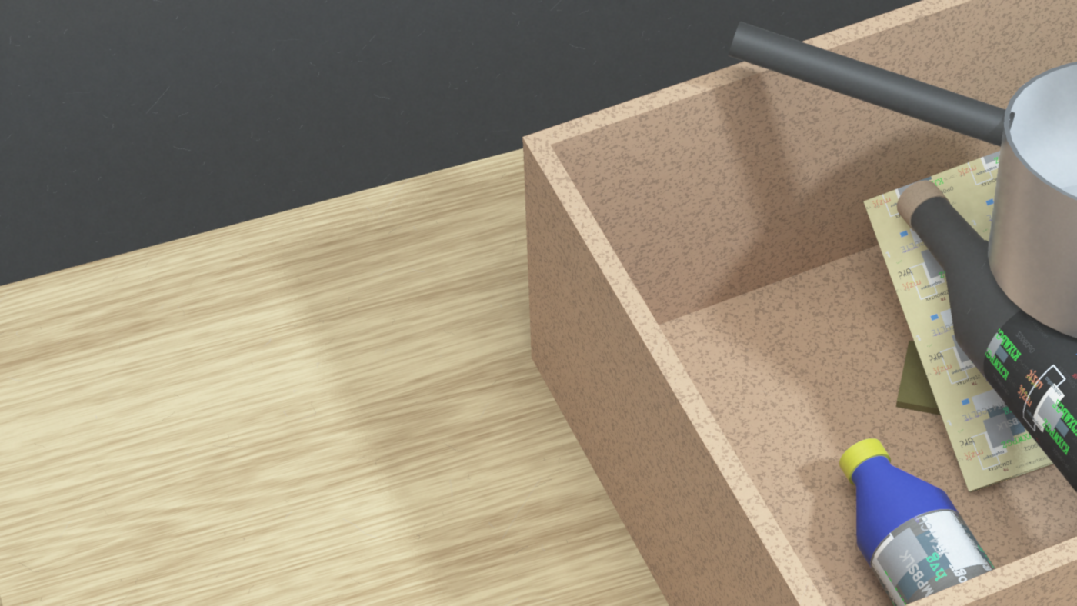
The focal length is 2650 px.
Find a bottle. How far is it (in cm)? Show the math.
Position in the image: (908, 528)
Endpoints: (858, 547), (945, 493)
Size in the image = sqrt((945 - 858)^2 + (547 - 493)^2) = 102 px
True size ≈ 6.3 cm
Distance = focal length * true size / size in the image = 2650 * 6.3 / 102 = 163.7 cm
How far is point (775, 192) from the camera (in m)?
1.728
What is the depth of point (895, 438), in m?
1.721
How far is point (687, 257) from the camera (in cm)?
174.0
